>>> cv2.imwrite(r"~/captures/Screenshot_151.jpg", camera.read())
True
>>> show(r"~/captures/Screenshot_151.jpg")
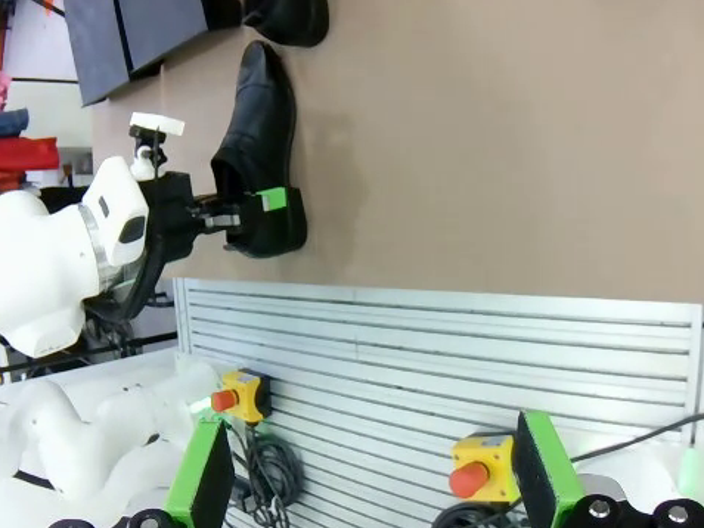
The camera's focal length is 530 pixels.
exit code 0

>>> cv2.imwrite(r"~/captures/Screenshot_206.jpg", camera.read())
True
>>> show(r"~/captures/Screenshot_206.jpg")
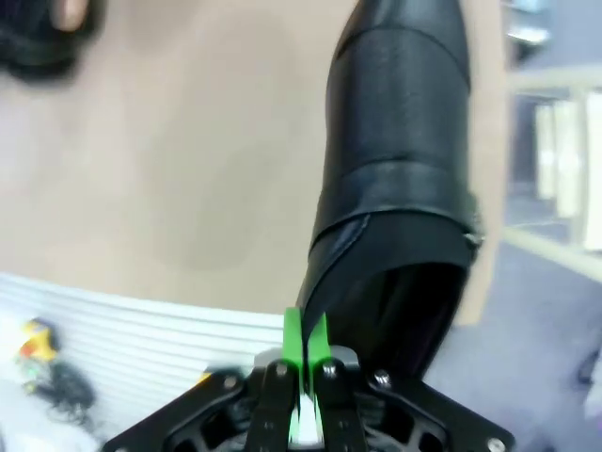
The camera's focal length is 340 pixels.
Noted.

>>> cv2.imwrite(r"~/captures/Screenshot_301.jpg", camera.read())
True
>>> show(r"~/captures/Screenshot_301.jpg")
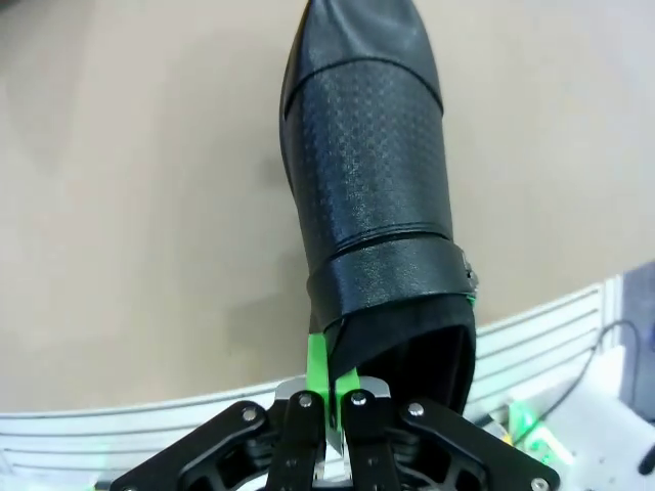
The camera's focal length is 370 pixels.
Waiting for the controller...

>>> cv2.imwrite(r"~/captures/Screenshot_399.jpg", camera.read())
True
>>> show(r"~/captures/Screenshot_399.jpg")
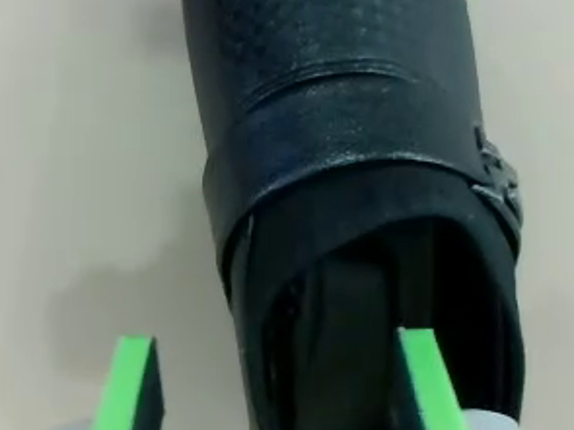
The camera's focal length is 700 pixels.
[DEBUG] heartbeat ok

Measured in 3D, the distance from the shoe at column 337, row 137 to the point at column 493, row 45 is 4.5 inches.
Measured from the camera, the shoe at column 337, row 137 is 5.7 inches away.
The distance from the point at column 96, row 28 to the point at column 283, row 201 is 4.3 inches.
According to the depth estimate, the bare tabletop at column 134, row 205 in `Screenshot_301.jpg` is 8.5 inches from the camera.
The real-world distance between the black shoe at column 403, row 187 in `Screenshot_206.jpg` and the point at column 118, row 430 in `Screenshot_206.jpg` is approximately 39.1 inches.
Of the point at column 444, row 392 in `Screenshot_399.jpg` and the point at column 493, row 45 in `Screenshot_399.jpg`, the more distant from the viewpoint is the point at column 493, row 45 in `Screenshot_399.jpg`.
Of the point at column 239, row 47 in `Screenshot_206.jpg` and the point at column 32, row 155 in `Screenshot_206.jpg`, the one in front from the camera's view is the point at column 239, row 47 in `Screenshot_206.jpg`.
